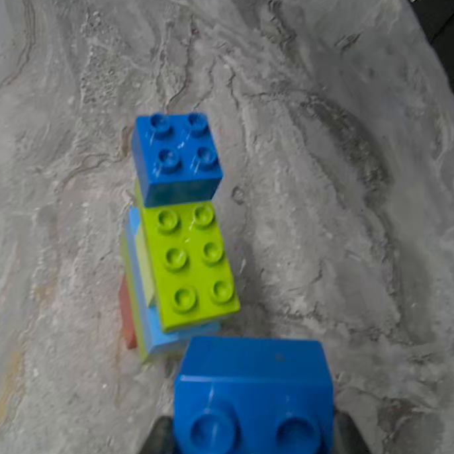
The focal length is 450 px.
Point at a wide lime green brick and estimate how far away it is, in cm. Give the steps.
Pixel: (198, 298)
Opposite edges: (173, 204), (202, 322)
Size in the image = √((202 - 173)² + (322 - 204)²) = 122 px
True size ≈ 4.8 cm
Depth = focal length · true size / size in the image = 450 · 4.8 / 122 = 17.7 cm
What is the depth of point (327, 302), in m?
0.323
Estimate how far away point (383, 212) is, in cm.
38.5
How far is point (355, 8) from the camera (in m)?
0.523
